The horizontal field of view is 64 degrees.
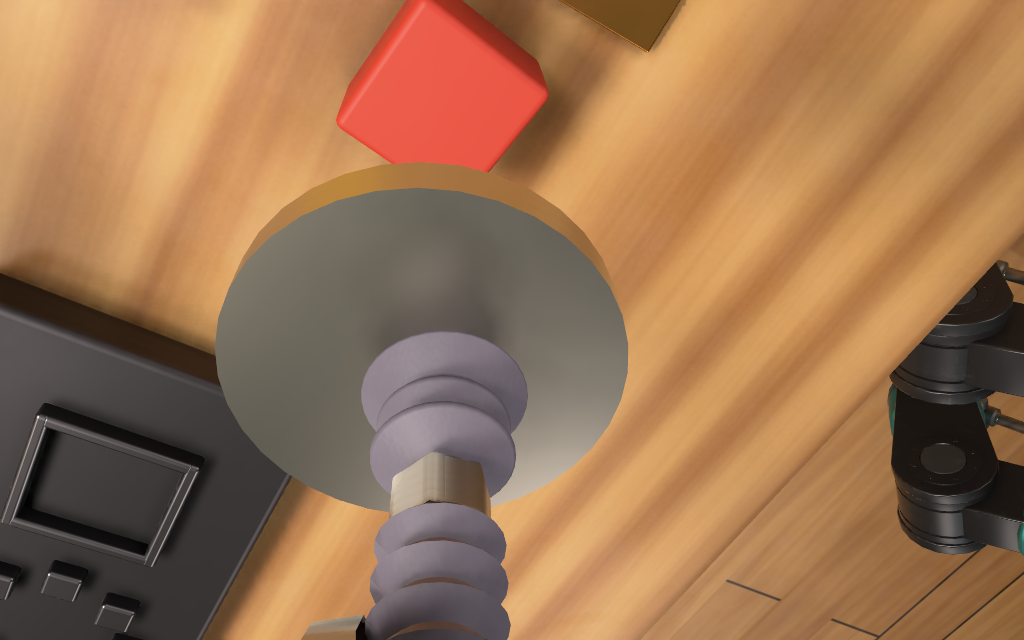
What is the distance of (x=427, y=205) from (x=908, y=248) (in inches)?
11.61

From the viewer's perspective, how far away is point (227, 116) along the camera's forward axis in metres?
0.296

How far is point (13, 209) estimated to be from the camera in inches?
12.17

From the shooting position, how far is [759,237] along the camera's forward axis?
33.5 cm

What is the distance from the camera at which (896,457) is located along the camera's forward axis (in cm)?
86.9

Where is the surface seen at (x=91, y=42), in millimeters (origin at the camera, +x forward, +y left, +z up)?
(280, 143, 94)

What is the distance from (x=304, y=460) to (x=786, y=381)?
29.1 cm

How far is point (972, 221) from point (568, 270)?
29.1cm

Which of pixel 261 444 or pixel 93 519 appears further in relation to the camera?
pixel 93 519

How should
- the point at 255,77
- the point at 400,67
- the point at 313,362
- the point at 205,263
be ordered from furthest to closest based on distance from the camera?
the point at 205,263 > the point at 255,77 > the point at 400,67 > the point at 313,362

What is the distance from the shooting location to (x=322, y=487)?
0.134 metres

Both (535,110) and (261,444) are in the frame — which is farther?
(535,110)

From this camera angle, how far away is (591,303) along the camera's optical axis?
116 mm

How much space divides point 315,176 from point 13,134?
106 millimetres

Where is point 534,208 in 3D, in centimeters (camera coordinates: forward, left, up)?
(11.0, -0.3, 1.5)

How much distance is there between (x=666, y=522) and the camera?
0.417 m

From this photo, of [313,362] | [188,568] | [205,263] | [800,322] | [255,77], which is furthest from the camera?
[188,568]

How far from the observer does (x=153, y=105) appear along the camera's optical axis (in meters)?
0.292

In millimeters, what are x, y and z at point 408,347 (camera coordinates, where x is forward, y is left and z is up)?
(117, 15, -4)

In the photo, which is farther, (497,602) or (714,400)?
(714,400)

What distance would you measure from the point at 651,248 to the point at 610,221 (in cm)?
2.2

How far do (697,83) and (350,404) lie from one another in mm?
222

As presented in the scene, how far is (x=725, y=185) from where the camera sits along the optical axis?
32.2 cm
